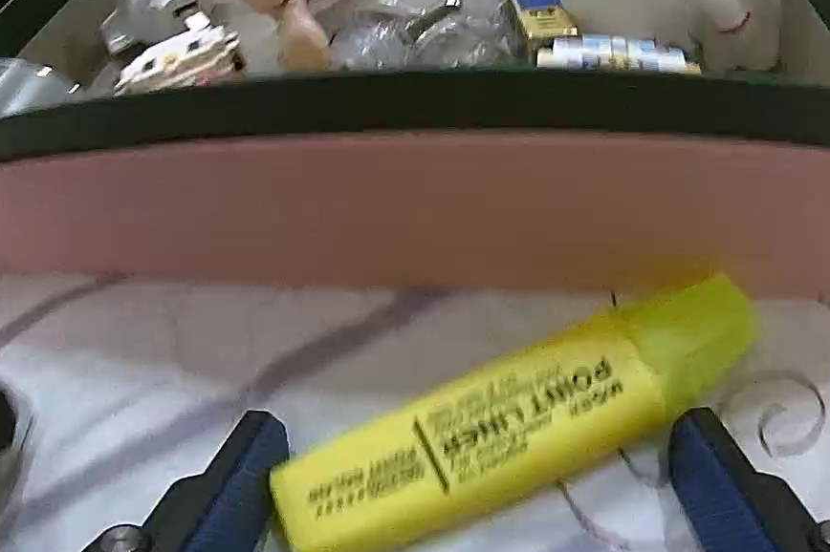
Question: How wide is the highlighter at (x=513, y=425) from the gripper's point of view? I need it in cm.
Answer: ~2.7cm

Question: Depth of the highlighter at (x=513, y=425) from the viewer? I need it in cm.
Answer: ~10.7cm

